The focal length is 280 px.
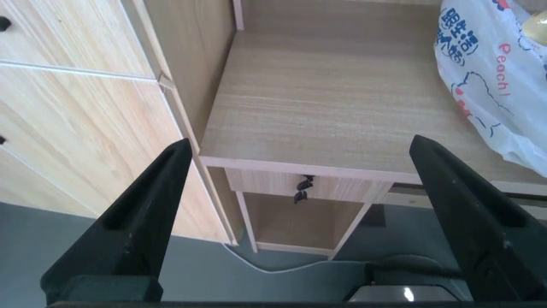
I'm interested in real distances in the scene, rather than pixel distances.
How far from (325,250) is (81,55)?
818mm

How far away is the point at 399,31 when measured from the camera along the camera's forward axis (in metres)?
0.569

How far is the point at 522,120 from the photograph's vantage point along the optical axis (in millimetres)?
360

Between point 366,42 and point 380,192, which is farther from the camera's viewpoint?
point 366,42

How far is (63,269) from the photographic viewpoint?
7.0 cm

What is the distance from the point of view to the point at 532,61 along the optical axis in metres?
0.339

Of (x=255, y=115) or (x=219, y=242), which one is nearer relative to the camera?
(x=255, y=115)

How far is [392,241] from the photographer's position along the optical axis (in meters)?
1.030

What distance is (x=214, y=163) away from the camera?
41.4cm

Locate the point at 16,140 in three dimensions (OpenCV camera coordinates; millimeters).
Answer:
(-489, -36, 531)

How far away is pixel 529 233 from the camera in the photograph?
7.8 cm

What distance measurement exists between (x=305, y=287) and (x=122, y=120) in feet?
2.611

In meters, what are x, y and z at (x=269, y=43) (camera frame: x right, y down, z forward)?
(-0.009, -0.225, 0.544)

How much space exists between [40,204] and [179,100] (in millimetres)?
868

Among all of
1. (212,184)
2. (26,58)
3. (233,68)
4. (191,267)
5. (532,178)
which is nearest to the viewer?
(26,58)

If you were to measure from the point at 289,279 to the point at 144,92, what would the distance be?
0.810m

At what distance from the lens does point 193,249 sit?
102.0 centimetres

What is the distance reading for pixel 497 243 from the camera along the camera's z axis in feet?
0.258

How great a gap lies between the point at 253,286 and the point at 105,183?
1.904 ft

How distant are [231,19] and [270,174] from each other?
31.8 centimetres

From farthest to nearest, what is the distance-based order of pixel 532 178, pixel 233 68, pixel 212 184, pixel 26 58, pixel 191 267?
1. pixel 191 267
2. pixel 212 184
3. pixel 233 68
4. pixel 532 178
5. pixel 26 58

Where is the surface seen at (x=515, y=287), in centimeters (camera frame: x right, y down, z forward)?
(6.3, 3.3, 7.4)
